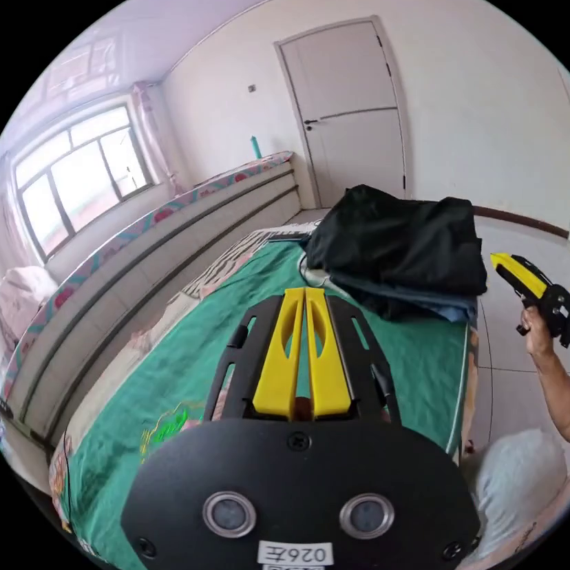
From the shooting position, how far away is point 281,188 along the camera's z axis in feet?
7.54

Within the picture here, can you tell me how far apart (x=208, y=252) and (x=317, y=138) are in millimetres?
1852

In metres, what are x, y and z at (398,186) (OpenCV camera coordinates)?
(1.308, -1.197, 1.886)

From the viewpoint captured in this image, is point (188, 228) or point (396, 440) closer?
point (396, 440)

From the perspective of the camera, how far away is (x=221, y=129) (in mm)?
2340

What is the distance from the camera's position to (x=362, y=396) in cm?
6.1

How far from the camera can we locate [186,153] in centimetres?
287.2

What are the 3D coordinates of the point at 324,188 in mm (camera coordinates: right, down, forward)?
(502, -1283, 2375)

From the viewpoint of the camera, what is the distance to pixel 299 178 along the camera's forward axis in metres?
2.43

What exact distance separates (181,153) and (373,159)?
3301 millimetres

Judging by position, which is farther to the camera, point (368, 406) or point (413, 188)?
point (413, 188)

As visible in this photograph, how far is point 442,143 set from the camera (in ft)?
4.17

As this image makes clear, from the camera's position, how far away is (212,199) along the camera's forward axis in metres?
1.56

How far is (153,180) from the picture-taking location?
2.83 m

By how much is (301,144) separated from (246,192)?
3.368ft

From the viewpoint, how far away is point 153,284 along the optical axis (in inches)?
51.22

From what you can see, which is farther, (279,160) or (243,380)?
(279,160)

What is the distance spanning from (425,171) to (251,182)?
1920 millimetres

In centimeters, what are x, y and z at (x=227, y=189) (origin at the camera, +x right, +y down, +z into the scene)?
(-54.9, -88.7, 166.7)

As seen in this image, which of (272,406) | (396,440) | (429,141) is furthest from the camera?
(429,141)

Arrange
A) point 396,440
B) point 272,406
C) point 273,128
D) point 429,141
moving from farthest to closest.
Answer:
1. point 273,128
2. point 429,141
3. point 272,406
4. point 396,440

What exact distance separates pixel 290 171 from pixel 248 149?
2.475ft

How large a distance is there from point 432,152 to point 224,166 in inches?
114.50
